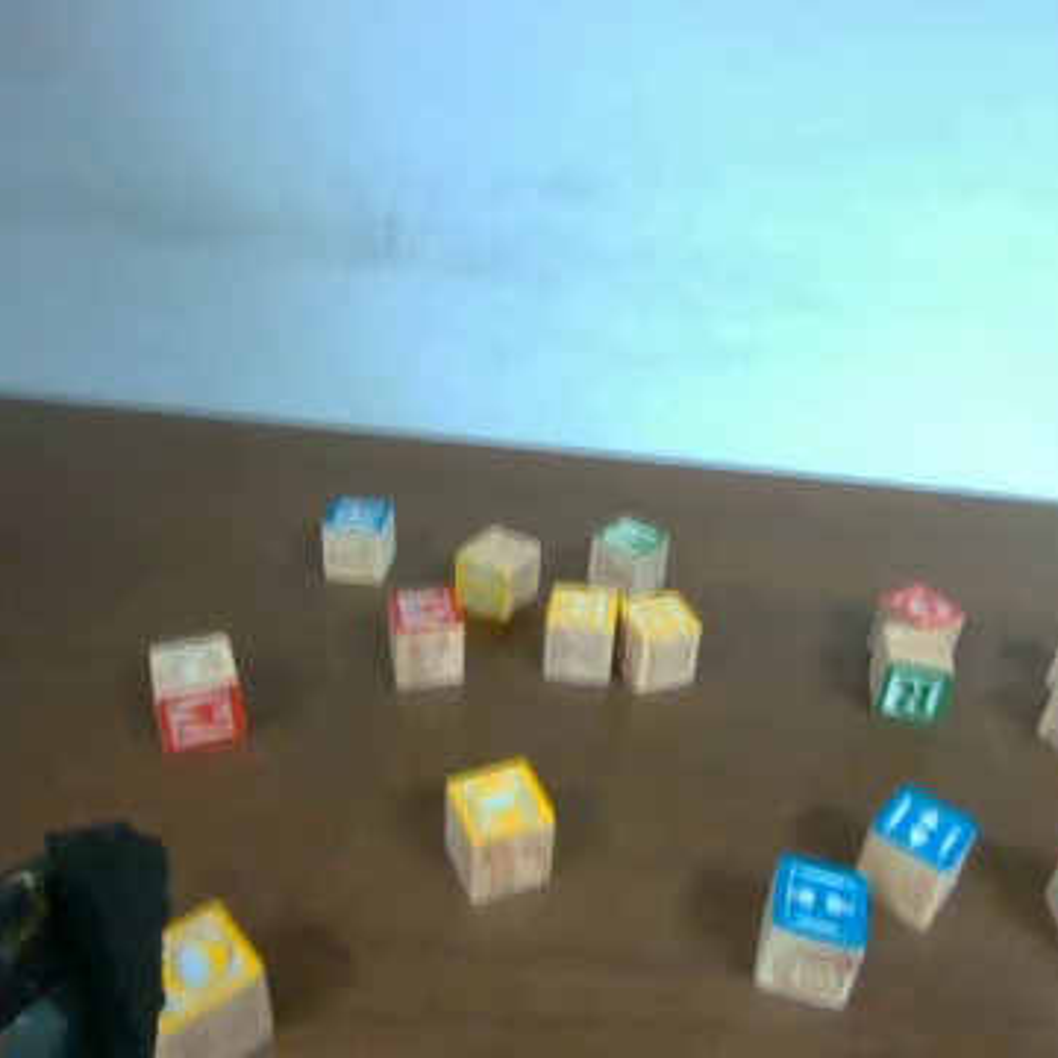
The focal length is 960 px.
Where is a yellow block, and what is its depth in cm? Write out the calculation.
Pixel: (504, 809)
Endpoints: (460, 813), (542, 789)
Size in pixels = √((542 - 460)² + (813 - 789)²) = 85 px
Physical size ≈ 2.9 cm
Depth = focal length × physical size / size in pixels = 960 × 2.9 / 85 = 32.8 cm
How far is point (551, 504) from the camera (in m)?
0.58
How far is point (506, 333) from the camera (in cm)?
61.0
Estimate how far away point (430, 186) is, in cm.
56.4
